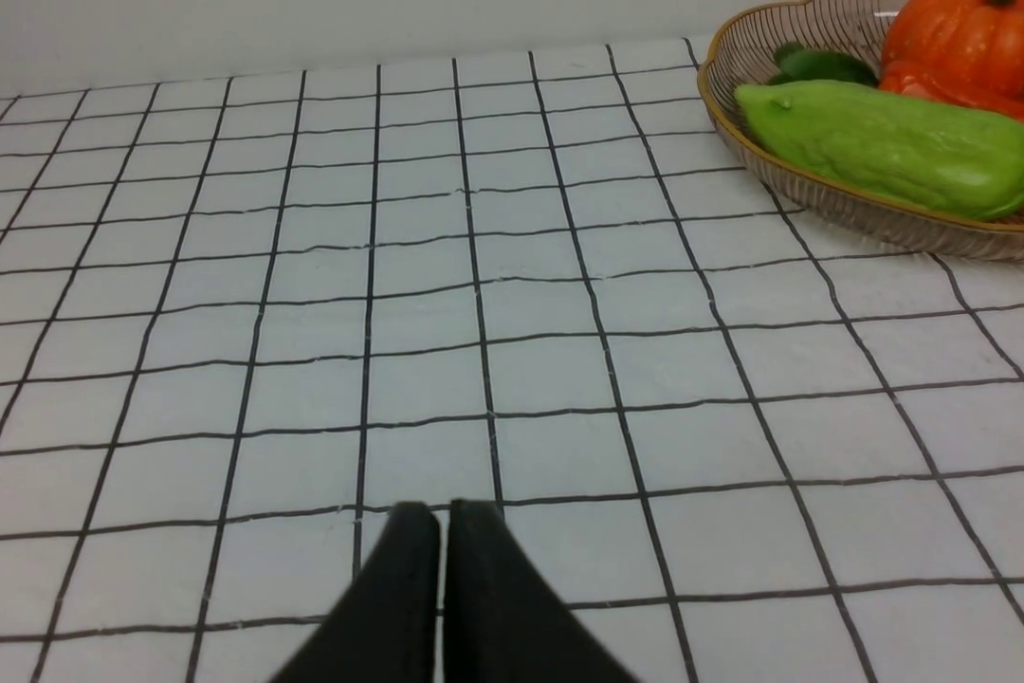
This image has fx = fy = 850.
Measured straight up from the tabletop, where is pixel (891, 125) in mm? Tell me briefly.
It's 45mm up.
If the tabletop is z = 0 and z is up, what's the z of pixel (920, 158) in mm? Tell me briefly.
It's 38mm up.
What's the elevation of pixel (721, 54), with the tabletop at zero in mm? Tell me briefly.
It's 32mm up.
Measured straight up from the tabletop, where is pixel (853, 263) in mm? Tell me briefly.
Its height is 0mm.
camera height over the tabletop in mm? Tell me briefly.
The camera is at 235mm.
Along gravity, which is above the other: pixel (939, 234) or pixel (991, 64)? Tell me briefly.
Pixel (991, 64) is higher.
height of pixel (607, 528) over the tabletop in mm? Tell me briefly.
It's 0mm up.
